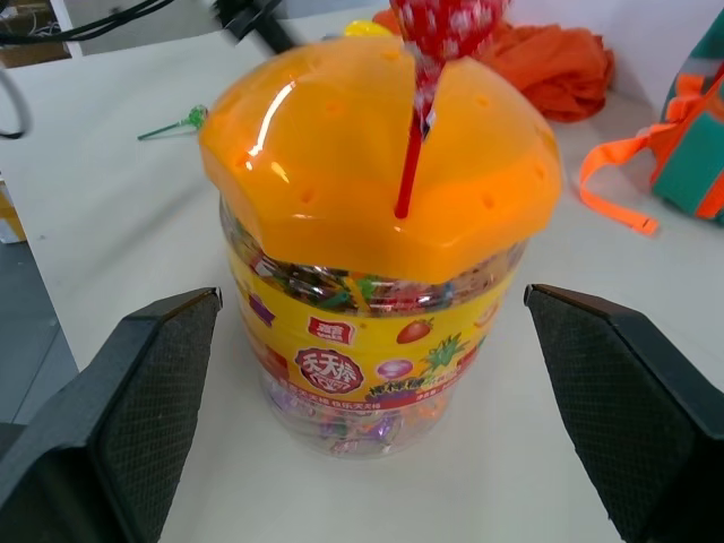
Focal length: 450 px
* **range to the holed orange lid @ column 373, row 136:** 5.7 in.
